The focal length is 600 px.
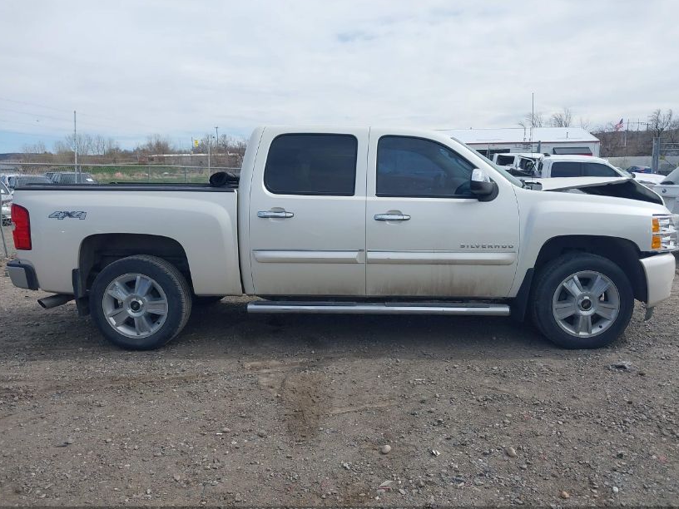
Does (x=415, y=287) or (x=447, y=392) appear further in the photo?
(x=415, y=287)

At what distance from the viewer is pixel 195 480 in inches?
129

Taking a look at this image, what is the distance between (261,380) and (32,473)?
67.5 inches

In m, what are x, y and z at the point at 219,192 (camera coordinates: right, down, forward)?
(-1.03, -0.53, 5.16)

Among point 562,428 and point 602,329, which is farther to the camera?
point 602,329

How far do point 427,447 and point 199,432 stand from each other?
4.71 ft

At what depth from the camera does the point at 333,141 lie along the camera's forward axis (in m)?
5.28

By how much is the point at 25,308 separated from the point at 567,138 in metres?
31.2

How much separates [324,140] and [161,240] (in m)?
1.69

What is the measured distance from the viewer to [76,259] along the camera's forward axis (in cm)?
522

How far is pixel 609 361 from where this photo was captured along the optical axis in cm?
493

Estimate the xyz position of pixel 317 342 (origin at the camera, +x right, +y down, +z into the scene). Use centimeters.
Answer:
(-20, 80, 551)

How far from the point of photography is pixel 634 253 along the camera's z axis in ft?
17.2

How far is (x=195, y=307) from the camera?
6.49m

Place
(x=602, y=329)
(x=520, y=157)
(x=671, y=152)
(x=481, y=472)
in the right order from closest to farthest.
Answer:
(x=481, y=472) → (x=602, y=329) → (x=520, y=157) → (x=671, y=152)

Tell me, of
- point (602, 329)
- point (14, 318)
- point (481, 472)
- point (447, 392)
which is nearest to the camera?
point (481, 472)

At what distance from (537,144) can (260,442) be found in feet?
91.0

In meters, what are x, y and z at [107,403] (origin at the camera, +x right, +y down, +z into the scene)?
(-1.65, 1.06, 4.28)

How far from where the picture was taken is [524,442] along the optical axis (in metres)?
3.62

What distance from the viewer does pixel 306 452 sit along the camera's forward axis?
357cm

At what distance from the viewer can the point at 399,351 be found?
17.1 feet

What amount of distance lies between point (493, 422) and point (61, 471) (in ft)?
8.58

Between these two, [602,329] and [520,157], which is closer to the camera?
[602,329]
